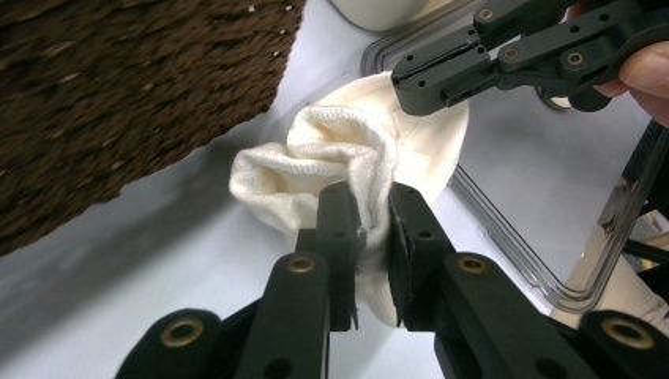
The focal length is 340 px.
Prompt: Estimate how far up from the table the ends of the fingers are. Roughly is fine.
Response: approximately 5 centimetres

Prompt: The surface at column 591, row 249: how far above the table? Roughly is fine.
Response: approximately 0 centimetres

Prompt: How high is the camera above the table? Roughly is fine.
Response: approximately 15 centimetres

